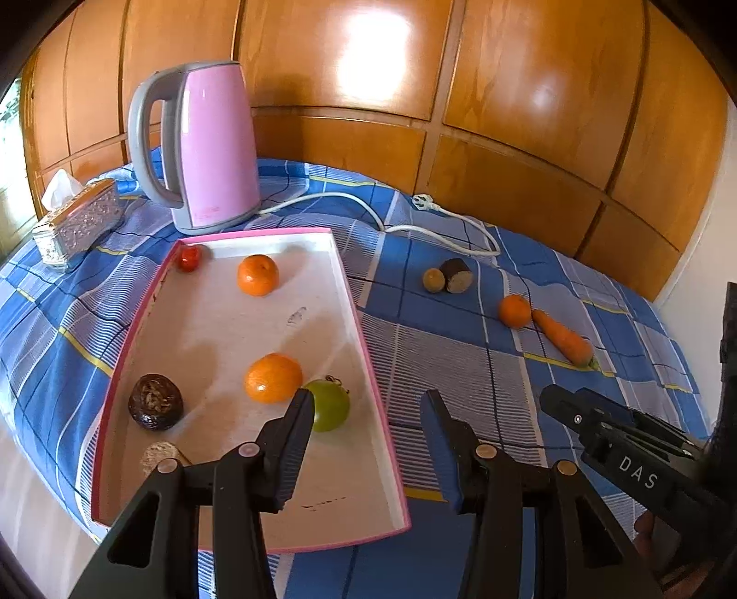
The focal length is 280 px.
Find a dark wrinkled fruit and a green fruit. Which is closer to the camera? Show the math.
Dark wrinkled fruit: pixel (155, 407), depth ~ 14.0 cm
Green fruit: pixel (330, 406), depth ~ 16.2 cm
Comparison: 14.0 < 16.2
Answer: dark wrinkled fruit
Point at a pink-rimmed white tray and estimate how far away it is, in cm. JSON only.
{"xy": [363, 349], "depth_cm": 19.2}
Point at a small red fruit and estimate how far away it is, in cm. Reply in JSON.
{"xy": [189, 257], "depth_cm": 26.1}
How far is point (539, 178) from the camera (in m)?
0.406
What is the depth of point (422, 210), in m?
0.475
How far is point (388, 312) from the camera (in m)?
0.273
